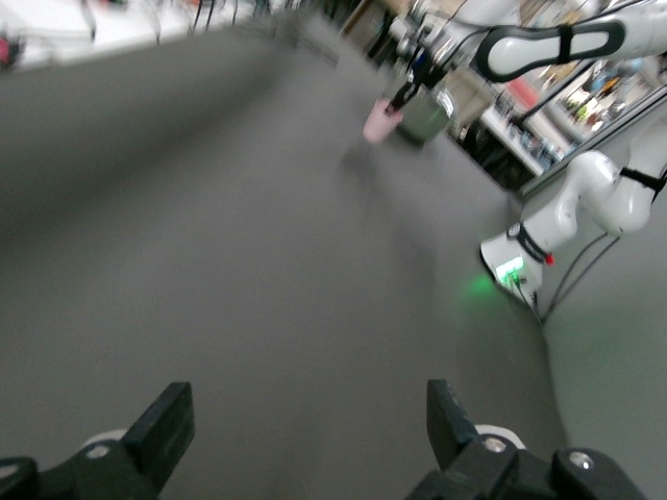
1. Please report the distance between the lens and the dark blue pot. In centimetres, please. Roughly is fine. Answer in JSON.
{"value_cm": null}
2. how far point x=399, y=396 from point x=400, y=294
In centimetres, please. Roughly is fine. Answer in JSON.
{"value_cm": 22}
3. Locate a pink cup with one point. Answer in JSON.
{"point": [383, 122]}
